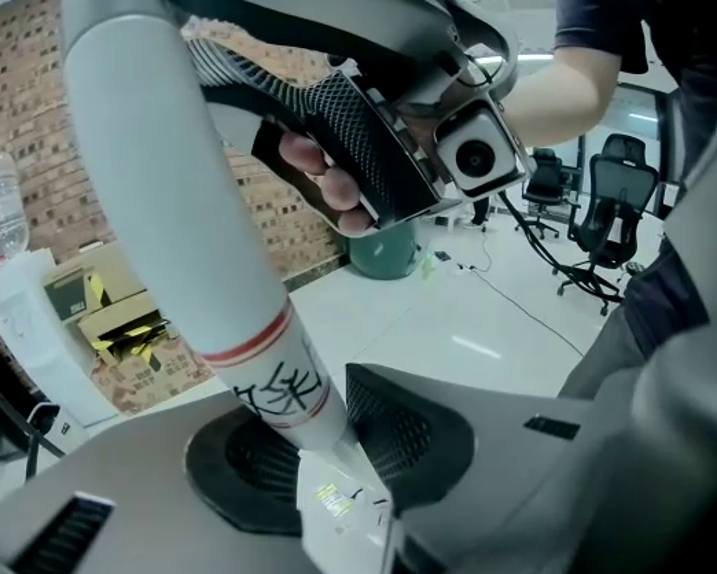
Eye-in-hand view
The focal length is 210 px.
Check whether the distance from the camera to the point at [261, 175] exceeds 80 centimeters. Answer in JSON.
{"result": true}
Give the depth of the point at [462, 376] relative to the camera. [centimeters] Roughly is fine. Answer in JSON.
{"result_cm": 89}
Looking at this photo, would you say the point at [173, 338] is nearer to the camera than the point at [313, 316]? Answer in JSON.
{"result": true}
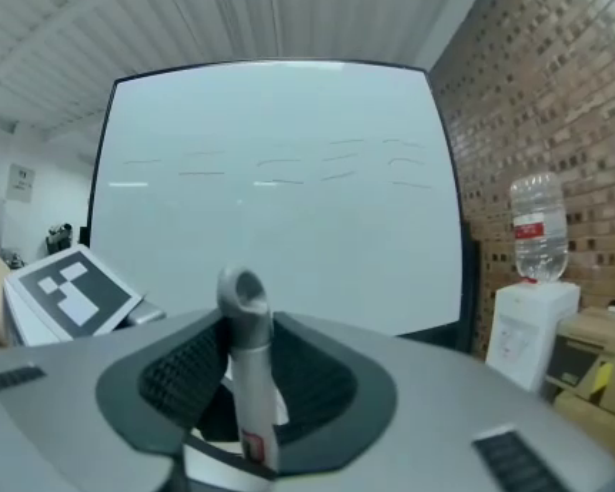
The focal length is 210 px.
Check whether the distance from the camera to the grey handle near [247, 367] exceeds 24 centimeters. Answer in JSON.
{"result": false}
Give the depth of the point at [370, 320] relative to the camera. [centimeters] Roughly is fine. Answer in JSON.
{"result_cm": 60}
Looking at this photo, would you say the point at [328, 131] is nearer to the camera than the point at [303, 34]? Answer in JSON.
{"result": true}
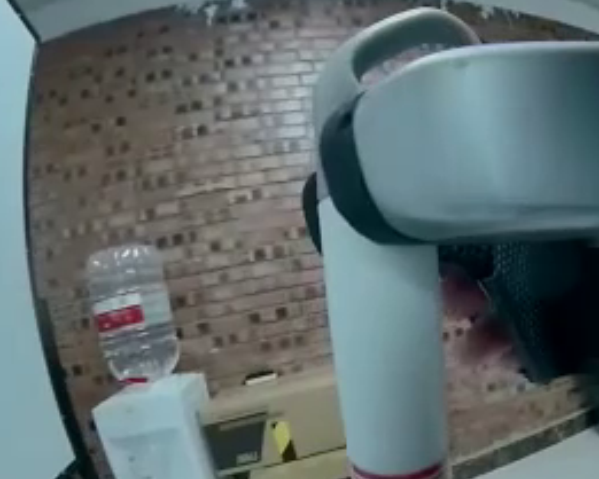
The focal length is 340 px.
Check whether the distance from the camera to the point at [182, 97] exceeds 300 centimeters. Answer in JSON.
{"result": false}
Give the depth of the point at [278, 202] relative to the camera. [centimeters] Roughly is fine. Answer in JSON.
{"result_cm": 142}
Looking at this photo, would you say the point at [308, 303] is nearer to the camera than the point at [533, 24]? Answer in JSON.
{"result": true}
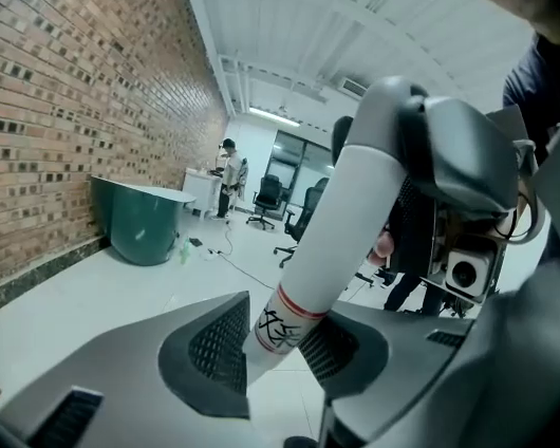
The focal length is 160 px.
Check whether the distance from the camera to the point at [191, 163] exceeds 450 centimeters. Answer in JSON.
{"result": false}
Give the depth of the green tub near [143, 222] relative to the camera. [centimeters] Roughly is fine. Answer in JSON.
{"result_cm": 81}
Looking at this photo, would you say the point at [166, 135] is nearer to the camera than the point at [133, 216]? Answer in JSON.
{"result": false}
